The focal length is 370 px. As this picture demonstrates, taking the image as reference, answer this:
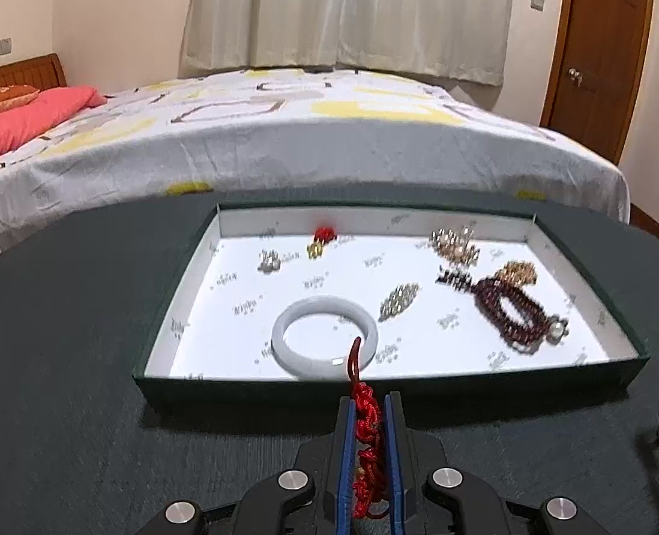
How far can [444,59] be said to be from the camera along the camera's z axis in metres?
1.622

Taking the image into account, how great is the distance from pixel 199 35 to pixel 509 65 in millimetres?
1656

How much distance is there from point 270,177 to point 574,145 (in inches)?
24.53

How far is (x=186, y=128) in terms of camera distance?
53.5cm

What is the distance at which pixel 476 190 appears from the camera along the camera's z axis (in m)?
0.556

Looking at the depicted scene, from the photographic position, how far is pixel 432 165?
0.545 m

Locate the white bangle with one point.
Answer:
(305, 327)

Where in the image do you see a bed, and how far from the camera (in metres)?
(246, 137), 0.524 metres

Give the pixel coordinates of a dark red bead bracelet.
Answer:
[509, 306]

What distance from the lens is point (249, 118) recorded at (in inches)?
21.81

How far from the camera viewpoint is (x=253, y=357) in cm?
22.5

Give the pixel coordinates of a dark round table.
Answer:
(35, 336)

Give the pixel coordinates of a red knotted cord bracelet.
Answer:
(368, 441)

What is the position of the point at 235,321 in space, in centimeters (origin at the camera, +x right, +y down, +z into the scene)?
(-6.7, 3.7, 25.3)

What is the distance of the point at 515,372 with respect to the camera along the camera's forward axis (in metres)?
0.168

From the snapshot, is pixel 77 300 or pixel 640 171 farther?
pixel 640 171

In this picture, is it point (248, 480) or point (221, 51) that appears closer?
point (248, 480)

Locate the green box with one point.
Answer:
(385, 385)

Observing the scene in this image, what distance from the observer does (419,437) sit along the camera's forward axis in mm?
91

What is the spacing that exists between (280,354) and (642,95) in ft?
9.665

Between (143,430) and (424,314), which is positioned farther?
(424,314)

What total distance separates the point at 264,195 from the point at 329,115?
6.64 inches

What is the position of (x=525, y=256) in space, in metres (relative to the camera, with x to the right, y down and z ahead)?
(0.197, -0.016, 0.335)
